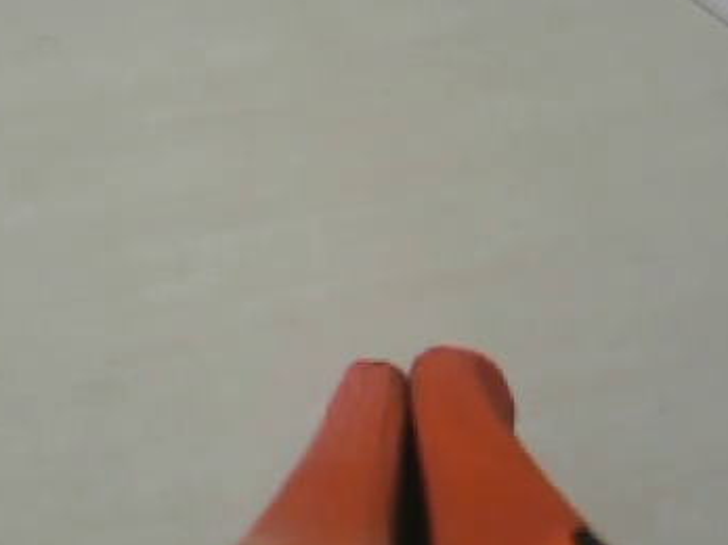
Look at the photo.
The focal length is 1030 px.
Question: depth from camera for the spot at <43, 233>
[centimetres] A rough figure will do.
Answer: Around 44 cm.

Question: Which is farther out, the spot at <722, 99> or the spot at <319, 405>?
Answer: The spot at <722, 99>.

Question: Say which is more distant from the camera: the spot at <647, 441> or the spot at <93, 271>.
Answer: The spot at <93, 271>.

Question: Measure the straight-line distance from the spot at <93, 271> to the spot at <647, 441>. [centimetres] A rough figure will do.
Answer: Around 22 cm.

